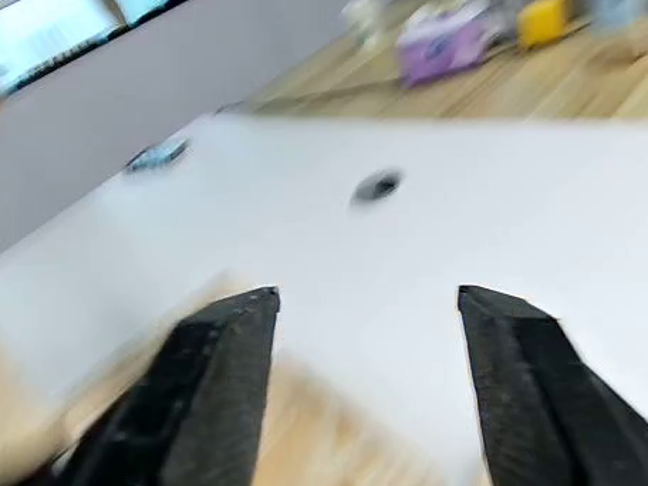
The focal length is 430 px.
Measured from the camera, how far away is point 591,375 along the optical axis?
0.192 ft

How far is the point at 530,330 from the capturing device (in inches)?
2.65

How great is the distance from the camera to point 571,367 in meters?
0.060

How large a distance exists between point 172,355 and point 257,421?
27 mm

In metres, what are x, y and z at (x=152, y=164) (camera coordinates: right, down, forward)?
(-0.366, -0.166, 0.990)

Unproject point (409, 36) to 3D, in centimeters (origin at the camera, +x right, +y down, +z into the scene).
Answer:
(13.3, -31.4, 69.0)

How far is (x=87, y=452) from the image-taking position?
0.057 metres

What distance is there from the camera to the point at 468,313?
0.091 metres

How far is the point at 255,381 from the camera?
0.085m

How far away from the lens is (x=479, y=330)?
0.082m

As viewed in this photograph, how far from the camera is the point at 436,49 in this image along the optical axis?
65.7 centimetres

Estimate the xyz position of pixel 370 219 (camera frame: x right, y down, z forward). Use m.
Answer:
(0.049, -0.024, 0.456)

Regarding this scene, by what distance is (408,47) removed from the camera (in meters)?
0.686
